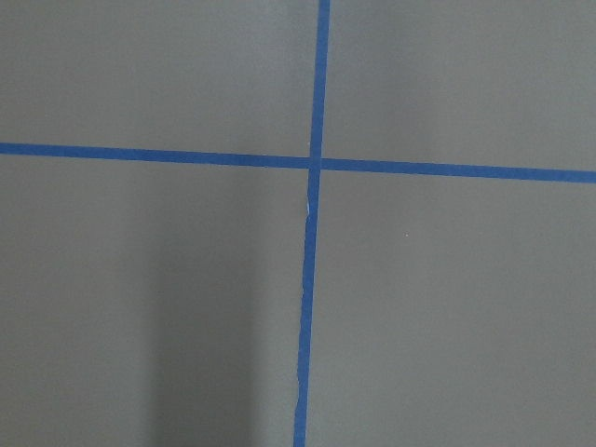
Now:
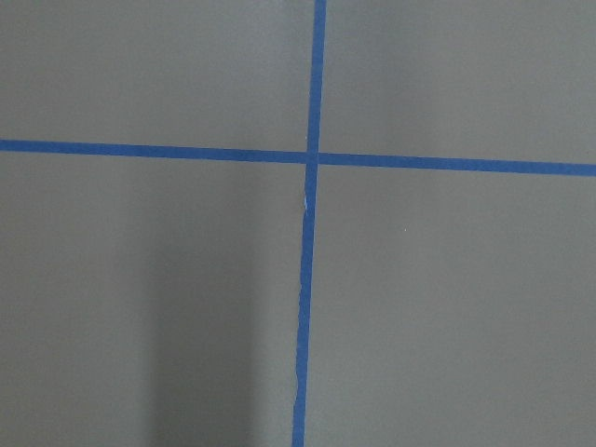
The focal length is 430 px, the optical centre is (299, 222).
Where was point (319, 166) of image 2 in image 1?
[322, 171]
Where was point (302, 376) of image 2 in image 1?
[303, 380]
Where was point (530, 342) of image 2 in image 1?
[530, 347]
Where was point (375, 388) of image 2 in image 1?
[376, 392]
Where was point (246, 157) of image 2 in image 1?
[249, 162]
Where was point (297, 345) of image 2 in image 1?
[299, 350]
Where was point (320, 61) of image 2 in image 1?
[324, 67]
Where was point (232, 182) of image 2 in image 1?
[235, 187]
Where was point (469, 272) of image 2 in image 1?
[470, 277]
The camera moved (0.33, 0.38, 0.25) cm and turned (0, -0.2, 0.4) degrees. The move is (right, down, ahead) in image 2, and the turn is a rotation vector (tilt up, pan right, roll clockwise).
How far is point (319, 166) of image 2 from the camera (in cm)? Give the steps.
Match in image 1: (322, 171)
Lens distortion: small
Without the rotation = (322, 171) rotated by (0, 0.2, -0.4) degrees = (323, 171)
Parallax in y = 171 − 166 = 5 px, too small to triangulate
Depth ≈ 36.6 cm
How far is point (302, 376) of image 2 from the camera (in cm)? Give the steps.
Match in image 1: (303, 380)
Lens distortion: small
Without the rotation = (303, 380) rotated by (0, 0.2, -0.4) degrees = (306, 380)
Parallax in x = 306 − 302 = 4 px, too small to triangulate
Depth ≈ 35.9 cm
